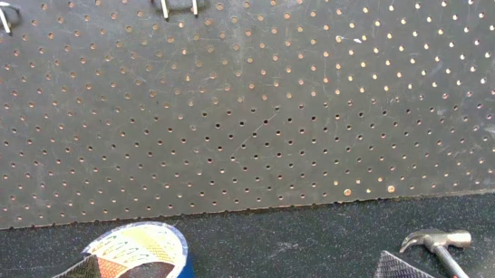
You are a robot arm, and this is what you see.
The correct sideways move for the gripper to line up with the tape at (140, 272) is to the left.
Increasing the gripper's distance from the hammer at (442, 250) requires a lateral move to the left.
